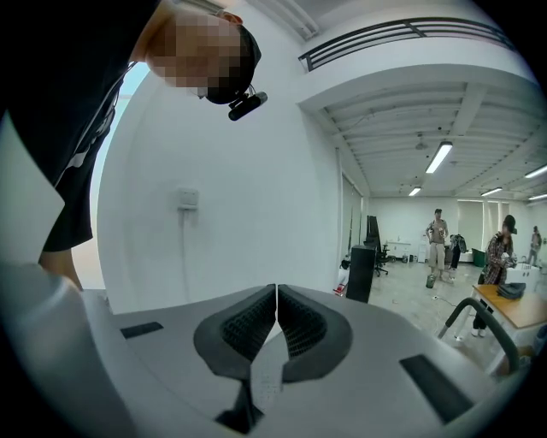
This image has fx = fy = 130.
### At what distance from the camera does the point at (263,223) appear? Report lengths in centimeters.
81.3 centimeters.

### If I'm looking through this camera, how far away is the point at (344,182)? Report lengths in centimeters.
277.6 centimeters.

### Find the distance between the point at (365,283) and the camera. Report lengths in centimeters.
177.9 centimeters.

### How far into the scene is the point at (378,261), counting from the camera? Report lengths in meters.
3.336 meters.

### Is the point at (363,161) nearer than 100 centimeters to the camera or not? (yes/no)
No.

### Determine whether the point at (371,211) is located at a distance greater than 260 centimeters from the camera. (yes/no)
Yes.

